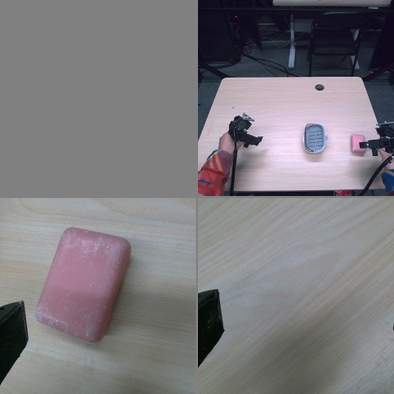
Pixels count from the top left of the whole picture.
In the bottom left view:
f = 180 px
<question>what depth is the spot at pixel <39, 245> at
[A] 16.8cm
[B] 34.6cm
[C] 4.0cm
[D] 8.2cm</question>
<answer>[A] 16.8cm</answer>
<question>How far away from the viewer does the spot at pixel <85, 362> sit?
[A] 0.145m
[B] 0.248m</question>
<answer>[A] 0.145m</answer>
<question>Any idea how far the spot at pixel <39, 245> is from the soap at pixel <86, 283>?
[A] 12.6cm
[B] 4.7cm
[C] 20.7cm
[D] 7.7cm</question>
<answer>[D] 7.7cm</answer>
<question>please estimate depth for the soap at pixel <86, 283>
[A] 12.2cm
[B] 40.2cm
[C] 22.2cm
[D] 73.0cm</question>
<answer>[A] 12.2cm</answer>
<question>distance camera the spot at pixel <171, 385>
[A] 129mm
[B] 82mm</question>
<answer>[A] 129mm</answer>
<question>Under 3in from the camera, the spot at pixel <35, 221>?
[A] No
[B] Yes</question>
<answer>[A] No</answer>
